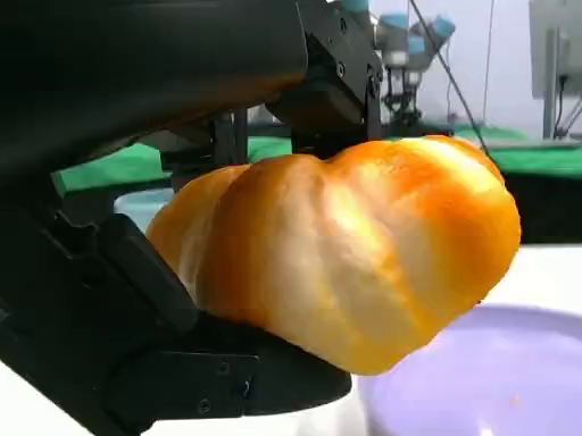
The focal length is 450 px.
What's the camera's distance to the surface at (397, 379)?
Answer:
Roughly 271 mm.
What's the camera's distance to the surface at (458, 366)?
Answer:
Roughly 286 mm.
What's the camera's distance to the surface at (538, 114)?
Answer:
Roughly 2005 mm.
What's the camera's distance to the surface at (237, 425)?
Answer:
Roughly 250 mm.
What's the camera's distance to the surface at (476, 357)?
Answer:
Roughly 294 mm.
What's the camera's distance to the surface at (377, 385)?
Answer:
Roughly 258 mm.
